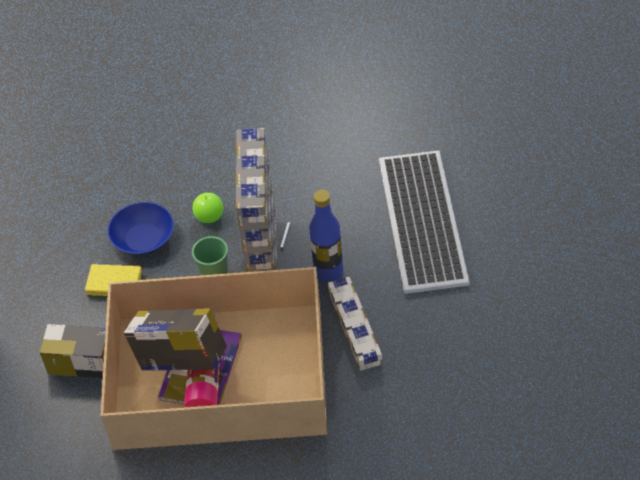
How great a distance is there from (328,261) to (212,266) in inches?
8.99

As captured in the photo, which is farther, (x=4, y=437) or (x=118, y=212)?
(x=118, y=212)

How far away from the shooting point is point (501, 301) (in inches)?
109.40

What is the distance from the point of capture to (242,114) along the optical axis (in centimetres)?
314.3

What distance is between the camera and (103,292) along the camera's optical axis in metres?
2.829

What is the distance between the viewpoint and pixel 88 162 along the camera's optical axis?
10.106 ft

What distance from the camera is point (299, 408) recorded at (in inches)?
99.97

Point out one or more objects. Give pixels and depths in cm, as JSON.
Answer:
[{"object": "box", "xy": [175, 339], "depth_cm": 257.6}, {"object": "bottle", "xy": [325, 239], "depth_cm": 273.0}]

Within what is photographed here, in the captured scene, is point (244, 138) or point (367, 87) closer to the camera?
point (244, 138)

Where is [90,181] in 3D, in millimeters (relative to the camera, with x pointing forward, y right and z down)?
(3045, -495, -126)

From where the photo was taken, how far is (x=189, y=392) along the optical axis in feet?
8.513

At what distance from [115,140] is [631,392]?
124.7 centimetres

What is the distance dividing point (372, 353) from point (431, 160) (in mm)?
519

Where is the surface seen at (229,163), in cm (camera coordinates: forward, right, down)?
(305.3, -19.6, -16.5)

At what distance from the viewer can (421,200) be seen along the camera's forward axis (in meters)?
2.932

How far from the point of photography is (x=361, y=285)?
111.20 inches

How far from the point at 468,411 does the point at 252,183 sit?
1.918ft

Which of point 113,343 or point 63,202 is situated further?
point 63,202
